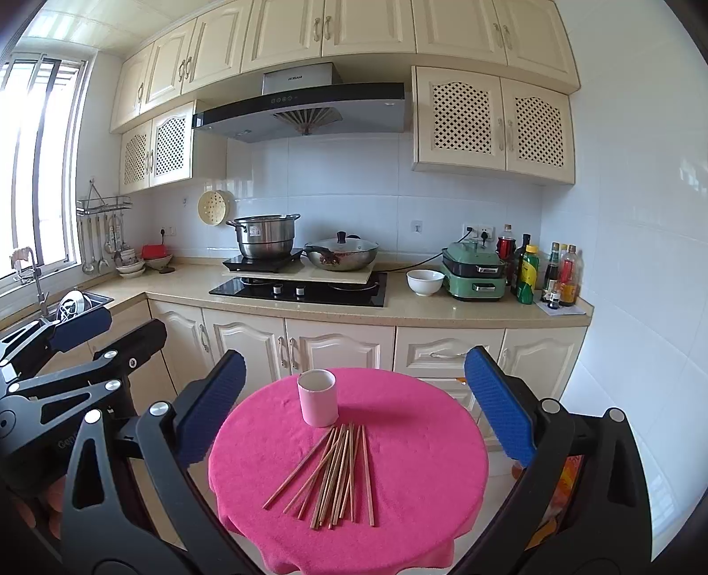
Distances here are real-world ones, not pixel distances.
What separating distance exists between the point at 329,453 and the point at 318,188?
1.233 m

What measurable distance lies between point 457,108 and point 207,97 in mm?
1196

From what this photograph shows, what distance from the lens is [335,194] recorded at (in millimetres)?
1348

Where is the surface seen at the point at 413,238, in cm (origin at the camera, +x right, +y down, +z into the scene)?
(30.1, -24.9, 135.6)

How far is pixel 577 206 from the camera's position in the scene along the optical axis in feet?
2.774

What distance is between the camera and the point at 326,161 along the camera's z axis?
4.261ft

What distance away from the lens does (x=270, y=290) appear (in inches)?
43.94

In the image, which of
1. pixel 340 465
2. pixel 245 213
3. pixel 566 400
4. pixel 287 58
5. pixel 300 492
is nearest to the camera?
pixel 300 492

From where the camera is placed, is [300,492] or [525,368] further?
[525,368]

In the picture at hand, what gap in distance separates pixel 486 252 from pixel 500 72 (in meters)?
0.773

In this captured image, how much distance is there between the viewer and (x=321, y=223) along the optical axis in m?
1.409

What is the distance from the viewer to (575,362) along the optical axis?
843 millimetres

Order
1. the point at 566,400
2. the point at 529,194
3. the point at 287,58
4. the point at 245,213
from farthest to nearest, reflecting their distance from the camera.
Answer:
the point at 245,213
the point at 529,194
the point at 566,400
the point at 287,58

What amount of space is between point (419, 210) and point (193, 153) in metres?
1.197

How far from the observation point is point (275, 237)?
111.7cm

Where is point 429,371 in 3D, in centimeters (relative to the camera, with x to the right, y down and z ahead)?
(27.3, 30.9, 94.5)

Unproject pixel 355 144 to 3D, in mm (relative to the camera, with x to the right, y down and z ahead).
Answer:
(8, -720, 1251)

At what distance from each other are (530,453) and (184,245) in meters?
1.978

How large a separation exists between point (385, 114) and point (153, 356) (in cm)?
159.4

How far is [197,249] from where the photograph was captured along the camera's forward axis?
1586 millimetres

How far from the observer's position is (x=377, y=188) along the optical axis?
1306 millimetres

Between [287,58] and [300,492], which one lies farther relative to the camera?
[287,58]

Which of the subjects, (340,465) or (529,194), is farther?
(529,194)
